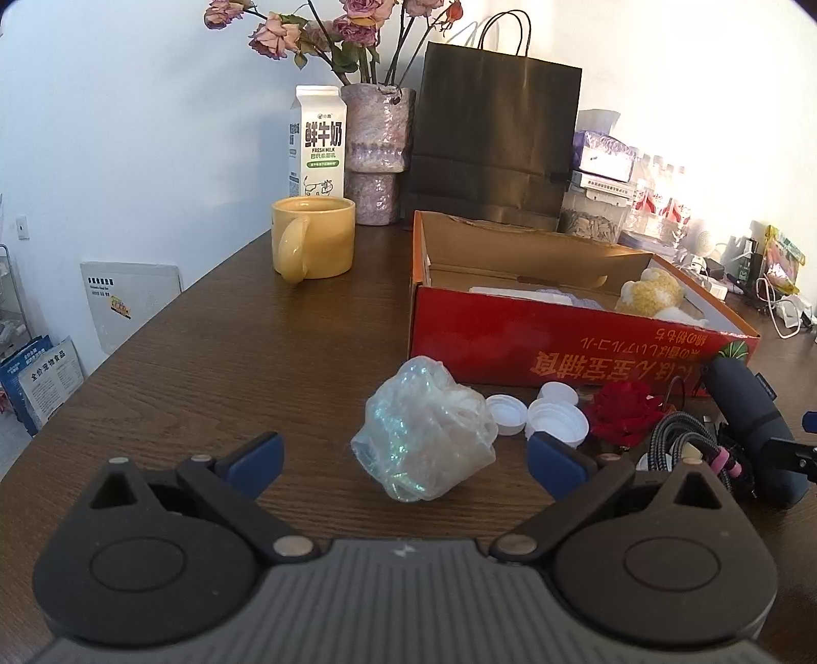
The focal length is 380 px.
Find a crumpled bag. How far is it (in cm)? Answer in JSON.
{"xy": [426, 442], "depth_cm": 15.3}
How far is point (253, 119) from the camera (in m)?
0.631
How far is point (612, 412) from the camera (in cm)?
20.9
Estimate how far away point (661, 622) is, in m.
0.034
